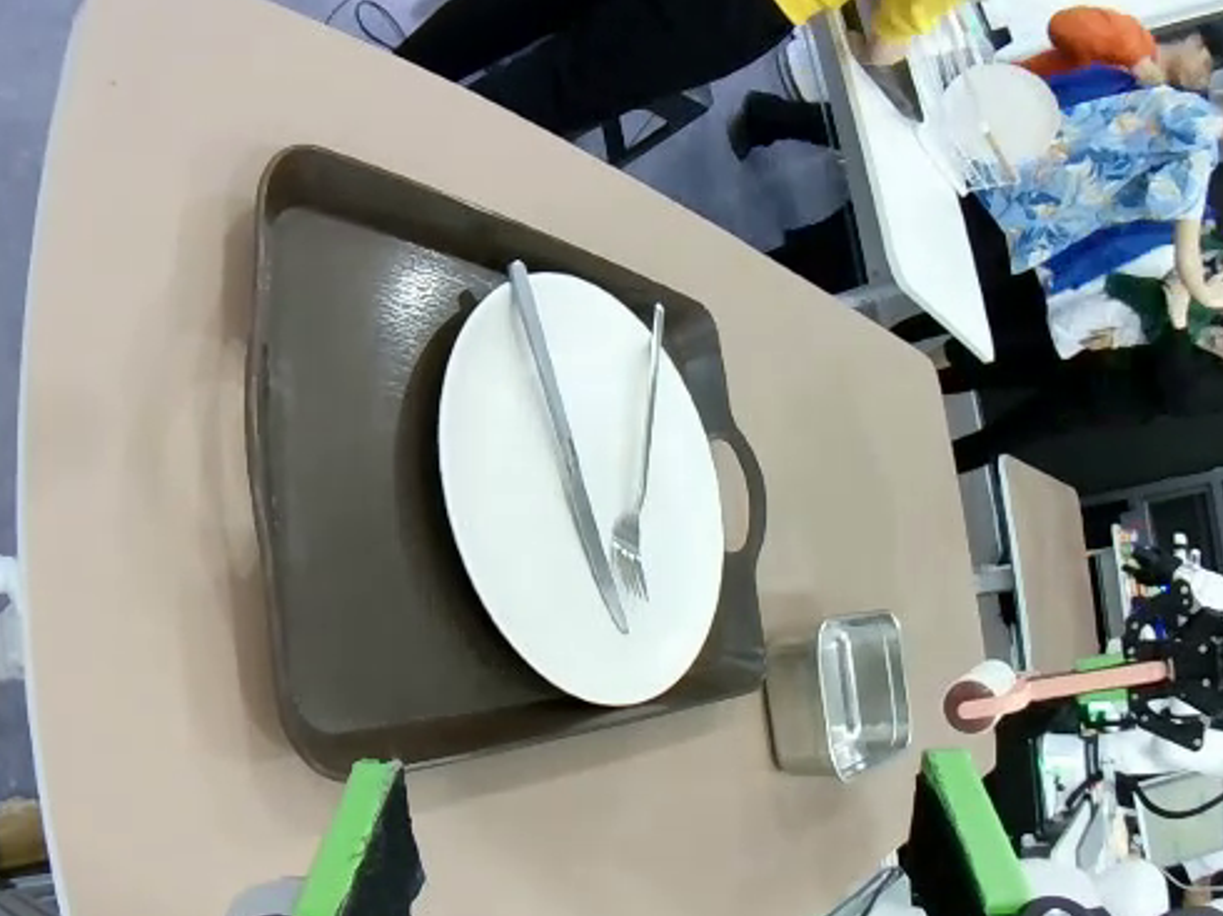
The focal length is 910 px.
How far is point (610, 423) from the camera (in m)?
0.551
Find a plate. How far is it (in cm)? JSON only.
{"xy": [515, 537], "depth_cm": 46.7}
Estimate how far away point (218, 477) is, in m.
0.349
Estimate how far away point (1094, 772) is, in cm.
200.1
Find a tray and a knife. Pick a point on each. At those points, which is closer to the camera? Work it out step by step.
Tray: at (393, 665), depth: about 40.8 cm
Knife: at (587, 527), depth: about 51.5 cm
Comparison: 40.8 < 51.5
Answer: tray
